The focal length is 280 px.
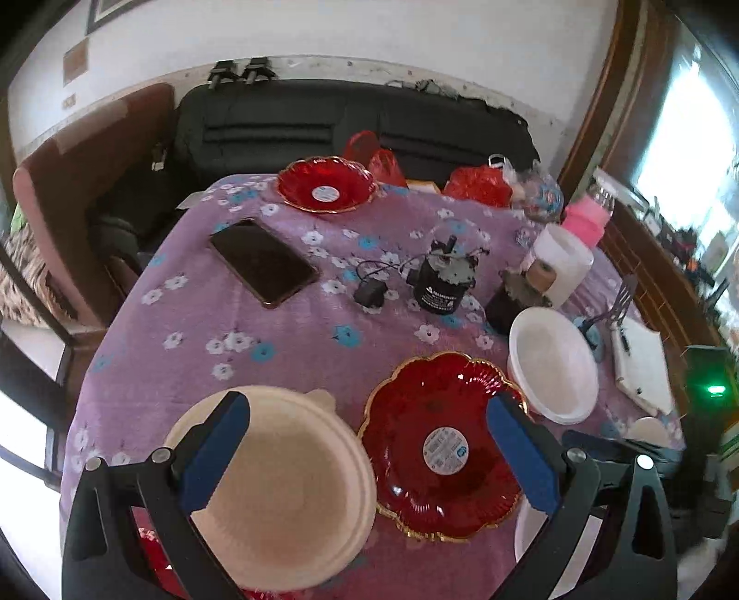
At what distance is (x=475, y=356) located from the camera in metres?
0.291

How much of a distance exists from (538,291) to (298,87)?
1.305 metres

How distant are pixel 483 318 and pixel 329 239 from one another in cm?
22.3

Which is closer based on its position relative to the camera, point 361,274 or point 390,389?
point 390,389

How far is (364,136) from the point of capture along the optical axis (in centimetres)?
70.5

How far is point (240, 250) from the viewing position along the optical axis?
0.328 m

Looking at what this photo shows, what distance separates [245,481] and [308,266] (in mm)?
243

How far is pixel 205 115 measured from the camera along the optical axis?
91.3cm

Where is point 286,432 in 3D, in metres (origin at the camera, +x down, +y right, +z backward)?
(0.091, -0.062, -0.195)

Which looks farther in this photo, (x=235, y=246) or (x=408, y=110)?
(x=408, y=110)

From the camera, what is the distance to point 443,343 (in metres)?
0.296

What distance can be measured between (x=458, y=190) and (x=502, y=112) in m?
0.677

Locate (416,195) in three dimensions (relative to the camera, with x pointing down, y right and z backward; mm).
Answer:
(-206, 85, -471)

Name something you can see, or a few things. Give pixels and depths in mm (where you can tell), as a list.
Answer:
- white cup [561,263]: 286 mm
- small red plate [326,185]: 454 mm
- notepad [640,365]
- dark phone [263,261]: 323 mm
- black jar [444,282]: 288 mm
- red scalloped plate [444,443]: 228 mm

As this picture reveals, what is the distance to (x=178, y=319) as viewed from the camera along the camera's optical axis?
0.252m

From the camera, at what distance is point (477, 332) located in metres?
0.312

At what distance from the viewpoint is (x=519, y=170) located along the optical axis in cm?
101.9

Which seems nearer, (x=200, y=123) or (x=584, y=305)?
(x=584, y=305)
